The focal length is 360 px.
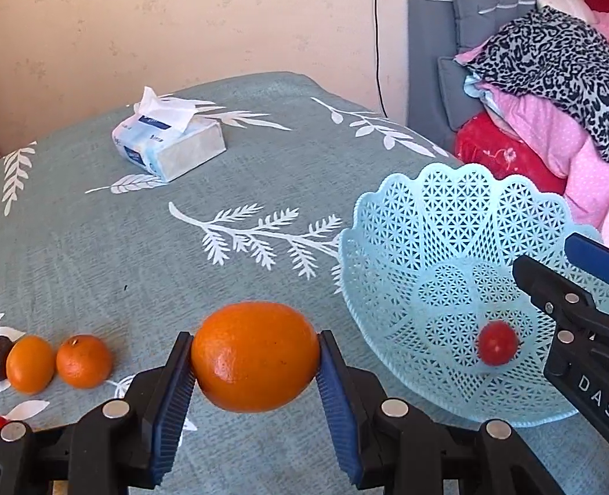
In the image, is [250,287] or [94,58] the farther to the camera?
[94,58]

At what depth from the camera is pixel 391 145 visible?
40.9 centimetres

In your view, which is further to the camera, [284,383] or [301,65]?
[301,65]

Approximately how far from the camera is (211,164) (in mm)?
395

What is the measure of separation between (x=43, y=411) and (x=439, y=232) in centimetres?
33.6

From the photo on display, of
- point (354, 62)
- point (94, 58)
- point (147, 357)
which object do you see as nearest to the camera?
point (147, 357)

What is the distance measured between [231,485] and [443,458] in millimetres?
143

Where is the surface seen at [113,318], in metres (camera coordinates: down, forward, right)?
(0.056, 0.245, -0.147)

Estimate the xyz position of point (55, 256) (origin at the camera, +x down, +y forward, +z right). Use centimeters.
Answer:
(0.9, 29.1, -24.4)

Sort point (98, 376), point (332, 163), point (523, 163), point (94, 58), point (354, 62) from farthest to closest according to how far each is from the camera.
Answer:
point (354, 62)
point (523, 163)
point (94, 58)
point (332, 163)
point (98, 376)

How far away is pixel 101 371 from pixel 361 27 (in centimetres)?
149.7

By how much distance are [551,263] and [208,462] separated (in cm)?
28.9

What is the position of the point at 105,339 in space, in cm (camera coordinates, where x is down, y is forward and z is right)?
(7.0, 23.2, -14.7)

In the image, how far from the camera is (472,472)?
0.066 meters

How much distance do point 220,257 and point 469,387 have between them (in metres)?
0.216

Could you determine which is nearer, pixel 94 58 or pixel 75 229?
pixel 75 229

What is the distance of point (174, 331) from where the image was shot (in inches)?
9.43

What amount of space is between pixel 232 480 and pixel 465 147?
4.840 feet

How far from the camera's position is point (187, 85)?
3.541 feet

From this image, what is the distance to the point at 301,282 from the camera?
0.272 m

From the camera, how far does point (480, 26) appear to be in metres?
1.218

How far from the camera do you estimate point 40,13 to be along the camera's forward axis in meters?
0.678

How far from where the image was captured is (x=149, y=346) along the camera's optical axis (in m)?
0.229
